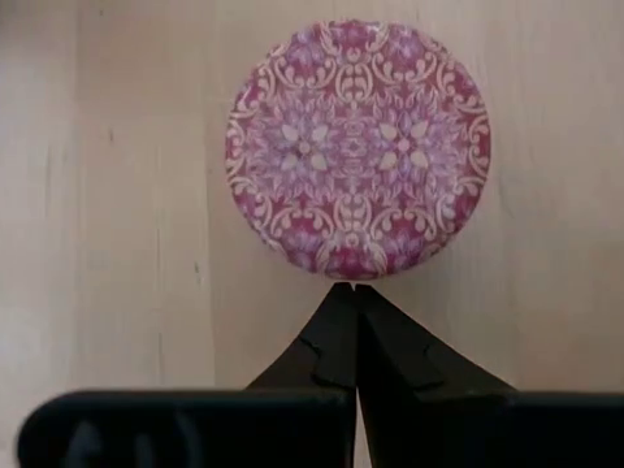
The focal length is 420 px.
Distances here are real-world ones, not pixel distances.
What distance is there between the spot at (518, 146) and the spot at (430, 328)? Answer: ~0.062 meters.
What distance is there between the spot at (298, 82) and the spot at (576, 250)? Answer: ~0.095 meters.
What distance is there between the spot at (293, 178) and the spot at (98, 51)? Answer: ~0.107 meters.
Report the depth value at the spot at (430, 328). Answer: ~0.128 meters.
What depth would a depth sensor at the camera report for the spot at (518, 146)? Answer: ~0.128 meters.
Does the spot at (298, 82) fall at a range of less than 0.17 meters from the camera? Answer yes or no. Answer: Yes.
Depth estimate for the spot at (98, 51), please. Answer: ~0.149 meters.
Give me the range from the camera to the spot at (293, 178). Answer: ~0.091 meters.
